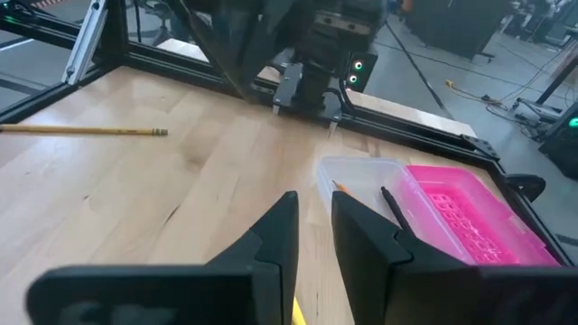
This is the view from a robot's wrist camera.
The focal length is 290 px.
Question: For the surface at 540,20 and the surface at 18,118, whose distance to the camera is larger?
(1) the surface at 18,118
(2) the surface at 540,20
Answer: (2) the surface at 540,20

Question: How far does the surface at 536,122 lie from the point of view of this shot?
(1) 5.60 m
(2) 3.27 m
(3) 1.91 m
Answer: (2) 3.27 m

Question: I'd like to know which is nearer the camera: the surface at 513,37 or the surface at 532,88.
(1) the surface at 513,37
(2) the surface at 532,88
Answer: (2) the surface at 532,88

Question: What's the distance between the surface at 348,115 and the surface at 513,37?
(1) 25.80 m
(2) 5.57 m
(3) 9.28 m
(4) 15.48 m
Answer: (2) 5.57 m

